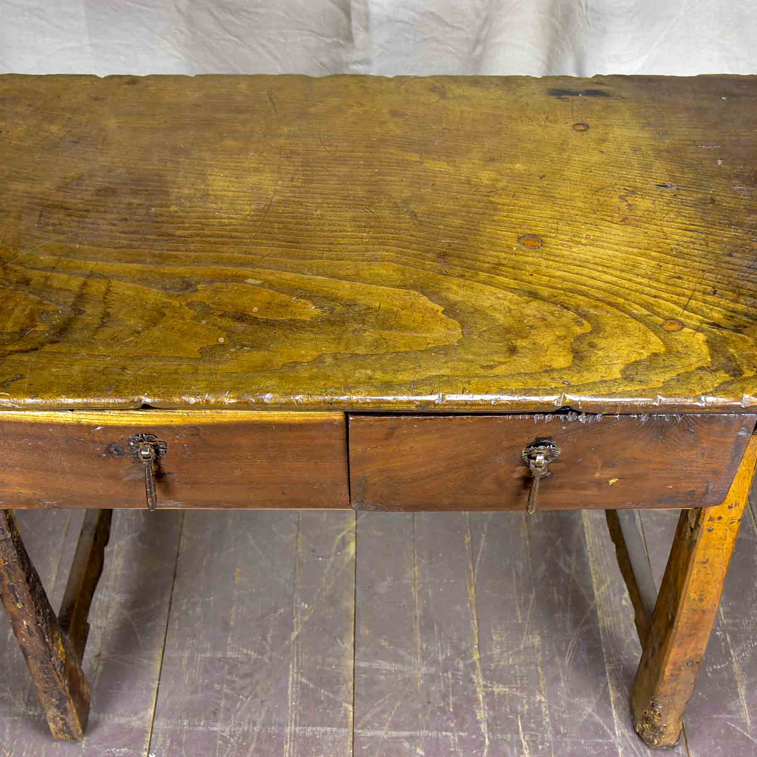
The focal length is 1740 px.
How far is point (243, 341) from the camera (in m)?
1.957
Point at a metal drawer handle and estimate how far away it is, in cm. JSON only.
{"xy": [538, 464], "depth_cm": 197.8}
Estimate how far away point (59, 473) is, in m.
2.028
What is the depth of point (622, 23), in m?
2.804
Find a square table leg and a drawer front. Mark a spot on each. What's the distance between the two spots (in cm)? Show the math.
Square table leg: at (687, 610), depth ≈ 222.6 cm
Drawer front: at (573, 478), depth ≈ 203.9 cm
Difference in the image plane ≈ 24.6 cm
Depth difference = 222.6 - 203.9 = 18.7 cm
Total distance = √(difference in the image plane² + depth difference²) = √(24.6² + 18.7²) = 30.9 cm
